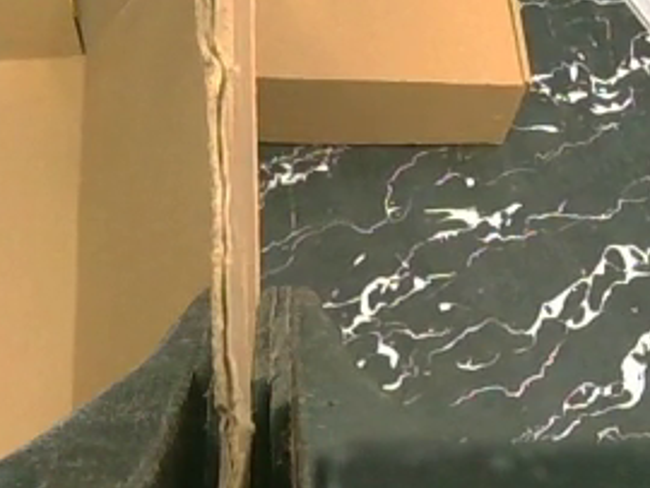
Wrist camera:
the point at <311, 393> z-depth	9.7 centimetres
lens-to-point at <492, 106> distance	60.4 centimetres
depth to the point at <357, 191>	61.0 centimetres
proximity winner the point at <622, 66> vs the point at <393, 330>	the point at <393, 330>
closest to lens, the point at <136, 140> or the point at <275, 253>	the point at <136, 140>
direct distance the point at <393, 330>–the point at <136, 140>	19.1 centimetres
